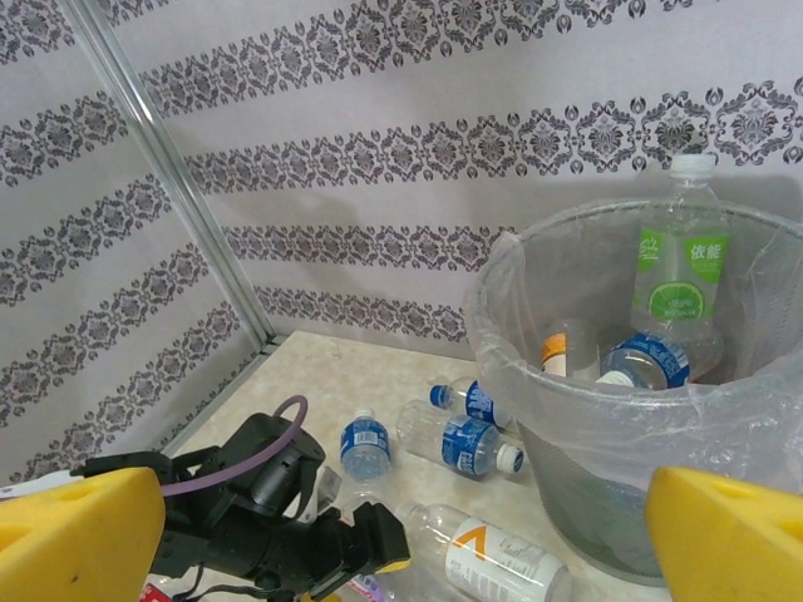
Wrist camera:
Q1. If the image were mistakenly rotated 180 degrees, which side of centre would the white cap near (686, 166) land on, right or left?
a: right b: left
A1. b: left

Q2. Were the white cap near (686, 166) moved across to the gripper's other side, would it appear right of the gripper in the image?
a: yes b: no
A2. b: no

